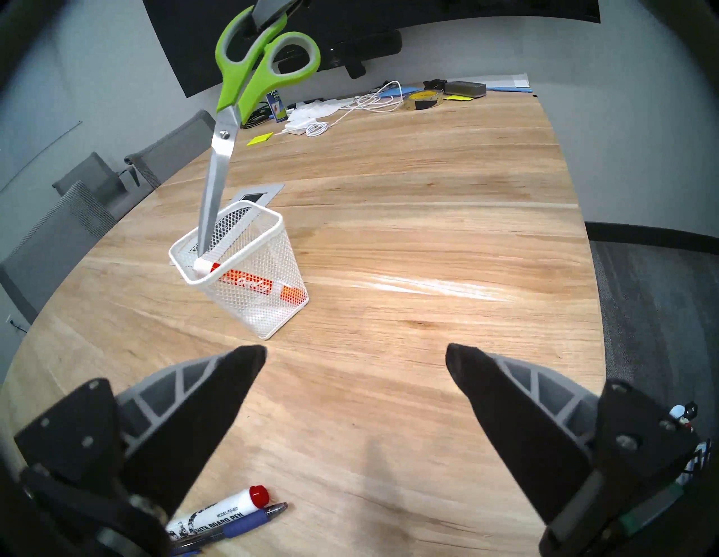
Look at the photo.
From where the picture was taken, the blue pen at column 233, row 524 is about 16.3 centimeters away.
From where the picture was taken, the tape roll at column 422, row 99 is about 70.4 centimeters away.
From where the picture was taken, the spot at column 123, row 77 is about 121.4 centimeters away.
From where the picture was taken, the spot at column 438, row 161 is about 47.4 centimeters away.
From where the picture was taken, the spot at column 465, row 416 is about 19.4 centimeters away.
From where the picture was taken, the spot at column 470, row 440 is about 18.2 centimeters away.
